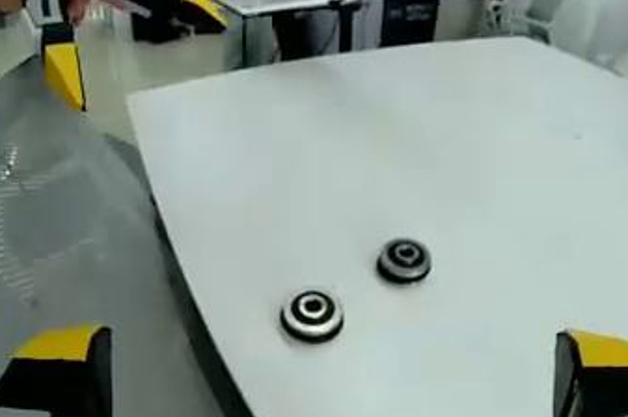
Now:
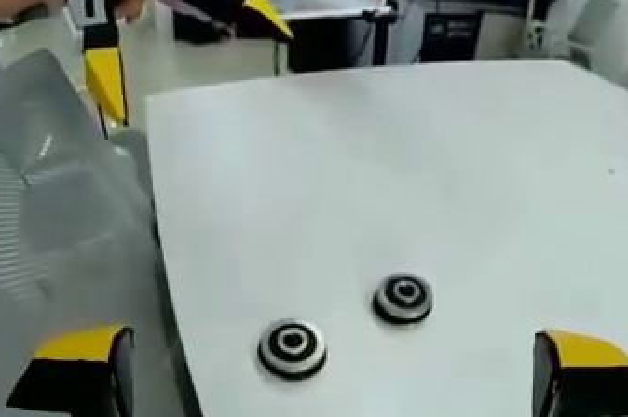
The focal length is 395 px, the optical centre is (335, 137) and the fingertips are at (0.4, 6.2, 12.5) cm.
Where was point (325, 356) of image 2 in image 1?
[342, 319]
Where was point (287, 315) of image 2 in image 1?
[304, 284]
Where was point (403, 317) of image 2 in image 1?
[406, 276]
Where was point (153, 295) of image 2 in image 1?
[161, 283]
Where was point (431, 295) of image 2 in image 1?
[429, 255]
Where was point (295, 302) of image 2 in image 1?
[304, 271]
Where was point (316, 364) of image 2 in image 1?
[335, 326]
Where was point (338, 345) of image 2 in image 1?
[352, 307]
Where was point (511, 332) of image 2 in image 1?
[510, 288]
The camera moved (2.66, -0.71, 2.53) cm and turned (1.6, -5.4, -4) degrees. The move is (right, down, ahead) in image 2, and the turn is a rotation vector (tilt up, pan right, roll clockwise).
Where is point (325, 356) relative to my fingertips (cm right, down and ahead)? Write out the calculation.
Match in image 1: (342, 319)
Lens distortion: large, but it has little effect on this depth
With the camera's turn undone = (342, 319) rotated by (-1.6, 5.4, 4) degrees = (366, 335)
Parallax in x = 366 - 325 = 41 px
Pixels from centre = 366 - 335 = 31 px
Depth = (focal length * move right - pixels from centre * move ahead) / parallax = (395 * 2.66 - 31 * 2.53) / 41 = (1050.7 - 78.43) / 41 = 972.27 / 41 = 23.7 cm
Right of the camera ≈ -0.7 cm
Down from the camera ≈ 14.8 cm
Offset = (right, down, depth) - fingertips = (-0.7, 14.8, 23.7) - (0.4, 6.2, 12.5) = (-1.1, 8.6, 11.2) cm
If I closed now, would that point be between the fingertips? no
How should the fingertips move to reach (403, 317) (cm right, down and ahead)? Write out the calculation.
Match in image 1: (406, 276)
Lens distortion: too large to triangulate
Depth ≈ 25.4 cm
Right of the camera ≈ 4.8 cm
Down from the camera ≈ 12.7 cm
Offset = (right, down, depth) - fingertips = (4.8, 12.7, 25.4) - (0.4, 6.2, 12.5) = (4.4, 6.5, 12.9) cm
If I closed now, would that point be between the fingertips? no
